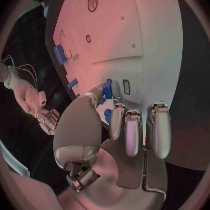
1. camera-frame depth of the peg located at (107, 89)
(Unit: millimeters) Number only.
120
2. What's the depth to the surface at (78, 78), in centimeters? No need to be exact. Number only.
21
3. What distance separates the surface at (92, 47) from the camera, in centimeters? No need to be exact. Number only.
11
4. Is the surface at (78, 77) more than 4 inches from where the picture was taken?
Yes
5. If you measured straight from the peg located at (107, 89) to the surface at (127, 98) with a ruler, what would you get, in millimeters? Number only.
41
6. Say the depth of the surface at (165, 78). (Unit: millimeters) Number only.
64
